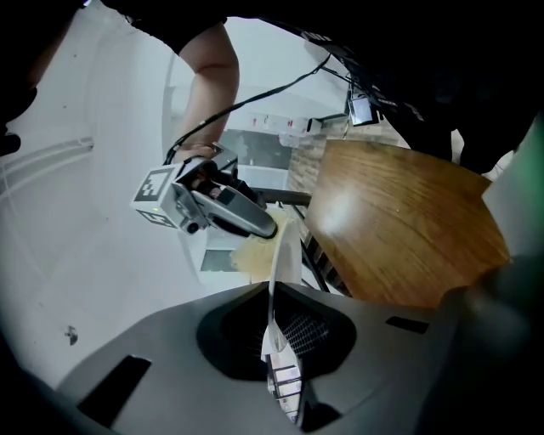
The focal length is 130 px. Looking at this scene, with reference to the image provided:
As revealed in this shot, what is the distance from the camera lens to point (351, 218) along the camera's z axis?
0.551m

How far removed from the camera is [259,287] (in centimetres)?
9.4

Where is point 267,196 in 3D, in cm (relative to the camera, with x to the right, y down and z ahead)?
(-4.6, -28.4, 167.4)

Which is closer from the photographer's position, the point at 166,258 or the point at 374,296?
the point at 374,296

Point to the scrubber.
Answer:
(250, 253)

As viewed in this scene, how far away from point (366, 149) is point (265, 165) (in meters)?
3.390

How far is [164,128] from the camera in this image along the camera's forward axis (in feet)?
3.531

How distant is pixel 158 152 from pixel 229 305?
6.167ft

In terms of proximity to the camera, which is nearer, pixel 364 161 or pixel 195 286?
pixel 364 161

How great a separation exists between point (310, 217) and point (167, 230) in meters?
2.034

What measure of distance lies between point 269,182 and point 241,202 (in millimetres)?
3816

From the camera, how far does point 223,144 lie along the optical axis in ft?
9.965

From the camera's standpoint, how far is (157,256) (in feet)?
6.005

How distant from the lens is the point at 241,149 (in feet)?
10.567

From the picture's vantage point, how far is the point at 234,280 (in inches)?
130.99

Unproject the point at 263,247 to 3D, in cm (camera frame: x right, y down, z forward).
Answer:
(-0.7, 3.2, 13.7)

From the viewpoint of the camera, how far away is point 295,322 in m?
0.077

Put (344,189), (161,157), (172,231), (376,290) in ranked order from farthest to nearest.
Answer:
(172,231)
(161,157)
(344,189)
(376,290)

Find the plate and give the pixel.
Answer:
(286, 255)
